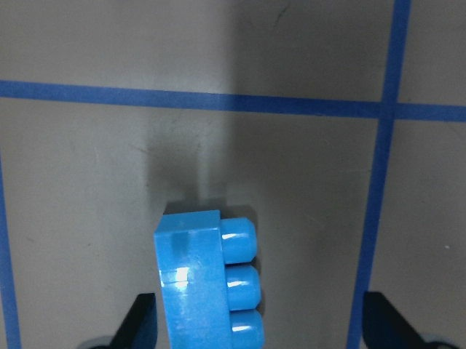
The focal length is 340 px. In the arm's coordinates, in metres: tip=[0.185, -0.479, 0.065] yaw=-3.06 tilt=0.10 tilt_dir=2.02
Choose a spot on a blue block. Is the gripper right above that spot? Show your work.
Blue block: at (211, 294)
Going straight down, the gripper lands at: (254, 262)
Offset right in the image ≈ -0.025 m
Offset up in the image ≈ -0.015 m
Image right, in the arm's axes = (cos(yaw), sin(yaw)) = (cos(-3.06), sin(-3.06)) = (-0.997, -0.082)
Image up, in the arm's axes = (-sin(yaw), cos(yaw)) = (0.082, -0.997)
Move = offset right × image right + offset up × image up = -0.025 × (-0.997, -0.082) + (-0.015) × (0.082, -0.997) = (0.024, 0.017) m
New position = tip + move = (0.185, -0.479) + (0.024, 0.017) = (0.209, -0.462) m
Length of the move = √(0.024² + 0.017²) = 0.029 m
Lined up (within 0.02 m)? 0.029 ≥ 0.02, so no
